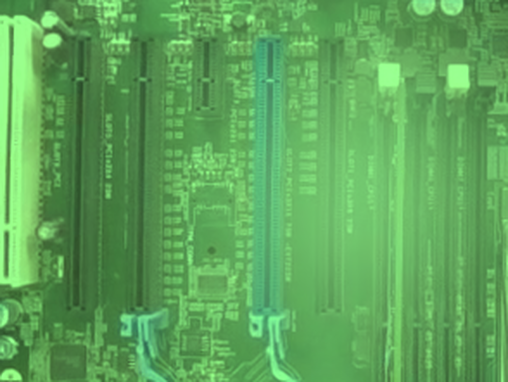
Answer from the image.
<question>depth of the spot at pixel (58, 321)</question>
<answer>About 24.2 cm.</answer>
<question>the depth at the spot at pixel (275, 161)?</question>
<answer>About 22.5 cm.</answer>
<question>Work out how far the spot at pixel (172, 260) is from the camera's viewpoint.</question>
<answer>About 23.8 cm.</answer>
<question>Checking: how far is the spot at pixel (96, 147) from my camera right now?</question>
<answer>About 23.7 cm.</answer>
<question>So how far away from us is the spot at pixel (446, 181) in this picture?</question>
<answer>About 22.4 cm.</answer>
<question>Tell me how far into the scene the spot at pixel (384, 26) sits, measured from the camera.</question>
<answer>About 23.0 cm.</answer>
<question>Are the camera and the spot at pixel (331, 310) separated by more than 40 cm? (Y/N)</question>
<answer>N.</answer>
